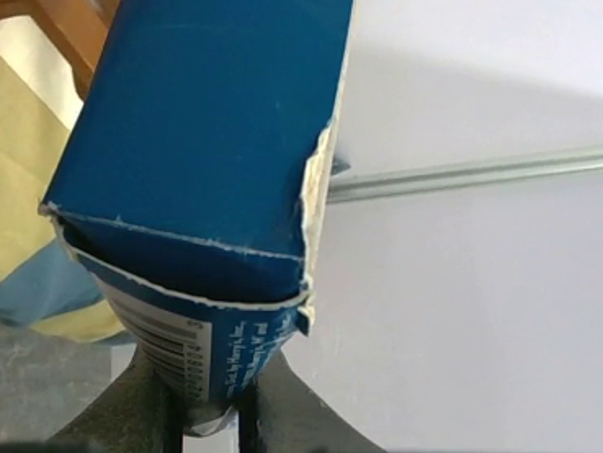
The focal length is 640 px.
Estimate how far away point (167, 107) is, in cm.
7.2
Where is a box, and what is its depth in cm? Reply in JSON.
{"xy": [187, 193], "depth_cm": 6.7}
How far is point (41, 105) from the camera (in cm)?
39.2
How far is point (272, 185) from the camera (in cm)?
6.8
